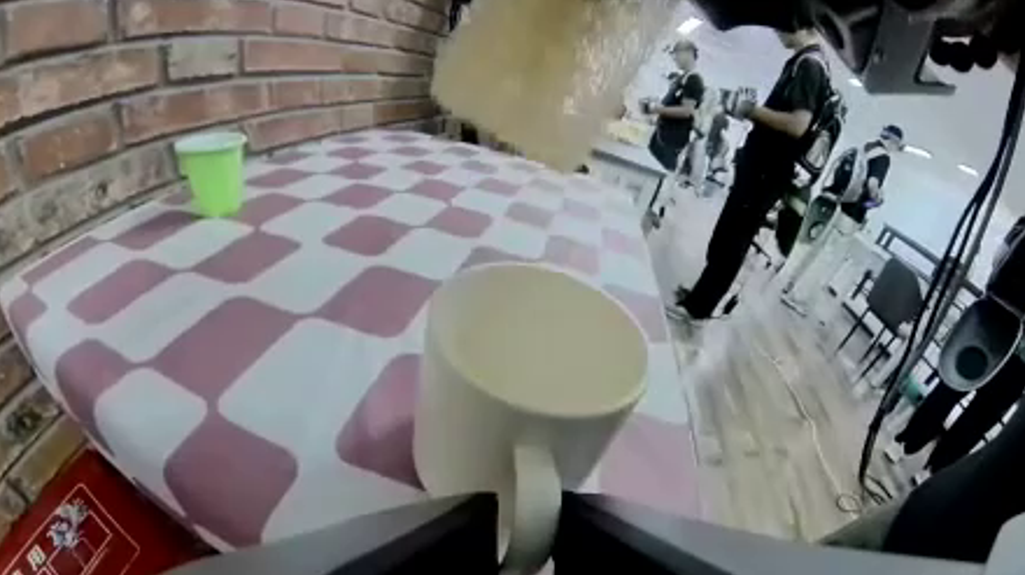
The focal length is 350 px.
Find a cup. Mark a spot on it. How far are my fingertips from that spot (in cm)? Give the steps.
Where the fingertips would meet: at (551, 486), depth ~ 11.0 cm
Cup: at (539, 434), depth ~ 12.1 cm
Ahead = object depth - fingertip depth = 12.1 - 11.0 = 1.1 cm
Right of the fingertips ~ -0.4 cm
Down from the fingertips ~ -1.5 cm
Total distance = sqrt(ahead**2 + right**2 + down**2) = sqrt(1.1**2 + (-0.4)**2 + (-1.5)**2) = 1.9 cm
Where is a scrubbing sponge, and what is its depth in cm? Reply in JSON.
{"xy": [543, 57], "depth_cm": 11.0}
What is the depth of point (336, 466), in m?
0.153
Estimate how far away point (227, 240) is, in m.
0.269
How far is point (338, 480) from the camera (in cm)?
14.8
